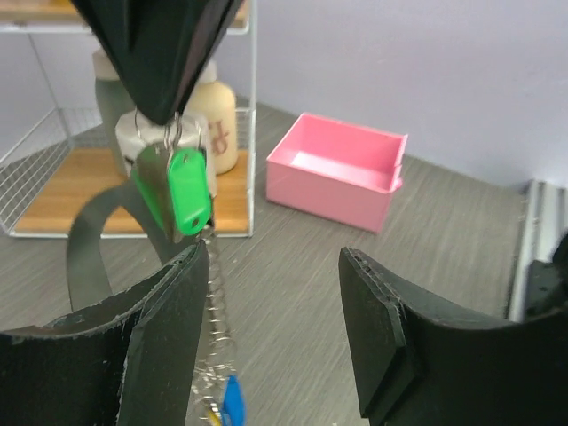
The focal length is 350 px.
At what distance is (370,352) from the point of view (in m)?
0.107

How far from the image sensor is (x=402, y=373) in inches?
3.16

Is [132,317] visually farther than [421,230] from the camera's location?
No

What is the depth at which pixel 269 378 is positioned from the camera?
31.9cm

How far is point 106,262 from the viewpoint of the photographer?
40.7 centimetres

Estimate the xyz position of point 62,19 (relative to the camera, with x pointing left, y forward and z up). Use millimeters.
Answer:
(185, 287, 163)

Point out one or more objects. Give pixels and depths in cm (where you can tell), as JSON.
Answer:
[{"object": "fine chain", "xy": [213, 293]}, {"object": "blue key", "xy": [232, 404]}, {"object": "green key", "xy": [189, 188], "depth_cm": 17.3}]

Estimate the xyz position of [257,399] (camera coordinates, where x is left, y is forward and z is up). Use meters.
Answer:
(0.024, 0.304, -0.163)

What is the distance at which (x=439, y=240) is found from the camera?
0.466 meters

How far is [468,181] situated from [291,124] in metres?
0.333

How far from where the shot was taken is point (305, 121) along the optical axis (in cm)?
55.8

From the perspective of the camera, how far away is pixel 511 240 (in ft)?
1.559

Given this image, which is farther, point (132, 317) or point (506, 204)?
point (506, 204)

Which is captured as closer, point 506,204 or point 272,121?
point 506,204

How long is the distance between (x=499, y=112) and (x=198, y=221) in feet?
1.864

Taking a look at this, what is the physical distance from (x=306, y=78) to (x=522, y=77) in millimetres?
366

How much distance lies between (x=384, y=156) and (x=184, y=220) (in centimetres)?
43.7

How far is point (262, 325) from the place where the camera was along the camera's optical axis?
35.9 cm
